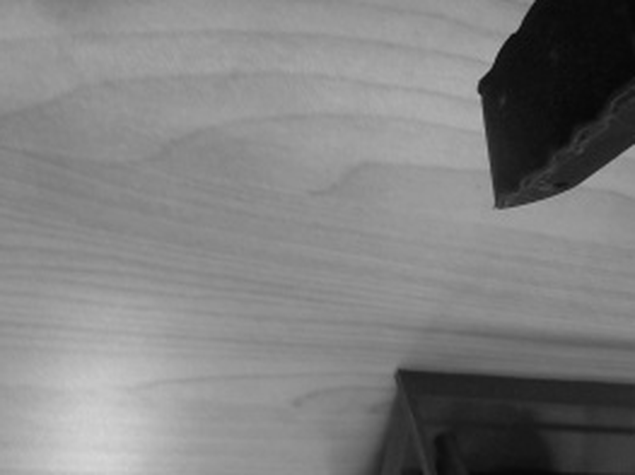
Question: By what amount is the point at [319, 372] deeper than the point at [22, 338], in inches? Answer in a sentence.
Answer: That's about 1.2 inches.

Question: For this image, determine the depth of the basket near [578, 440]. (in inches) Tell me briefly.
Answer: 8.8 inches or so.

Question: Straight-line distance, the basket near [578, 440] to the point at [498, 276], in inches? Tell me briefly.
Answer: Around 3.4 inches.

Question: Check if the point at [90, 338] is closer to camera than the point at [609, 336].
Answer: yes

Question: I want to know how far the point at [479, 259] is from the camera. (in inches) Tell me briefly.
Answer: Looks like 7.3 inches.

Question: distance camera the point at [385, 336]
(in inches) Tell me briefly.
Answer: Maybe 7.9 inches.

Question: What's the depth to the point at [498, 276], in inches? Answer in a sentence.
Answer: The point at [498, 276] sits about 7.5 inches away.

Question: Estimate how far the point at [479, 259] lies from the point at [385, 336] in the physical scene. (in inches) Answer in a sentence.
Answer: That's roughly 1.8 inches.

